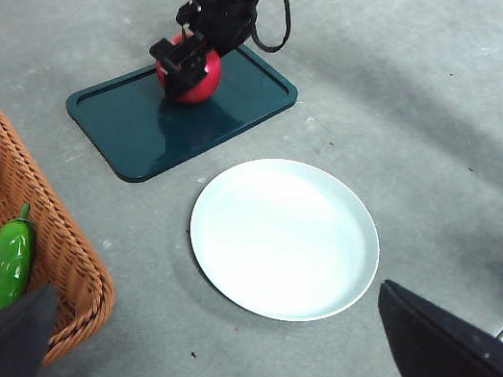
Turning the picture 90 degrees anticlockwise into portrait, which half would hold the dark green tray located at 145,134, the bottom or top?
Answer:
bottom
Taking the top-left corner as the origin, which would have the maximum y pixel coordinate, the glossy red tomato located at 205,88 or the green pepper located at 14,244?
Answer:
the green pepper
Suppose a robot drags the green pepper located at 14,244 a little to the left. Relative to the image, is that toward the centre or away from the centre?
Answer:
away from the centre
